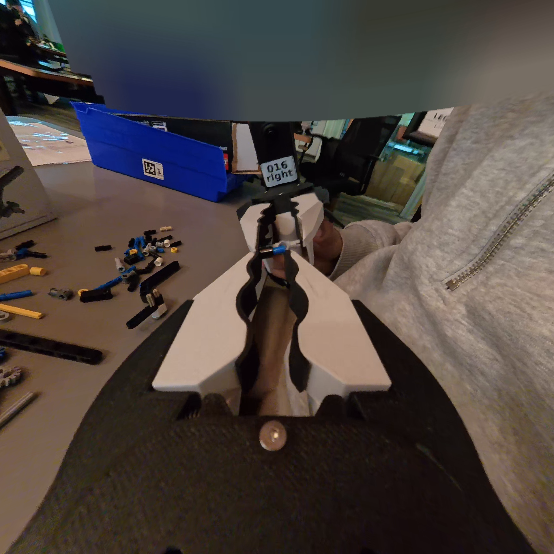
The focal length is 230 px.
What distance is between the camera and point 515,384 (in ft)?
0.338

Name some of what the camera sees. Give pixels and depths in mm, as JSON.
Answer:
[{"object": "pale grey-beige tabletop", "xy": [98, 207], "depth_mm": 344}, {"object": "dark office chair", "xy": [344, 162], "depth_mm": 2075}, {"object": "blue plastic bin", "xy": [156, 156], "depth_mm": 428}]

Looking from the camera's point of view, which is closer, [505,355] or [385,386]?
[385,386]

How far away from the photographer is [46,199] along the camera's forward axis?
11.14 inches

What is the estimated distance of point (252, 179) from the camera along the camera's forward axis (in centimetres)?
81.7

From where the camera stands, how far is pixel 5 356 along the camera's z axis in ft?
0.521

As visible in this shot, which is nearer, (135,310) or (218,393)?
(218,393)

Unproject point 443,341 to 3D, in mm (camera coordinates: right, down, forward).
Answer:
(104, 40, 145)

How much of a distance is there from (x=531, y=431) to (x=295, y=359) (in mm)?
102

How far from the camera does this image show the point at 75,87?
1747 millimetres

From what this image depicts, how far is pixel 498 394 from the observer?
4.34 inches

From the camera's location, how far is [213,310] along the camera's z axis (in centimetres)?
8.9

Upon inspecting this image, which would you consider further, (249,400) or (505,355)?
(249,400)

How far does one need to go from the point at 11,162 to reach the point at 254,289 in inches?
13.14

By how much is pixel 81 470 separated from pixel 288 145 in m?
0.281

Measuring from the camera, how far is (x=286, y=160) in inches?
10.44

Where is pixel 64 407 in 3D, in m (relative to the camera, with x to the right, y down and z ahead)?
(-0.133, 0.082, 0.146)
